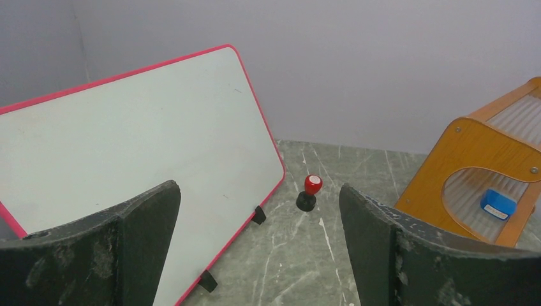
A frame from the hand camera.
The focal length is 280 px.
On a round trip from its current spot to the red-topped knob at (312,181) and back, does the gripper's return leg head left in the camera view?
yes
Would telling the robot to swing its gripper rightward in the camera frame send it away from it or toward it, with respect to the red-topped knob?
toward it
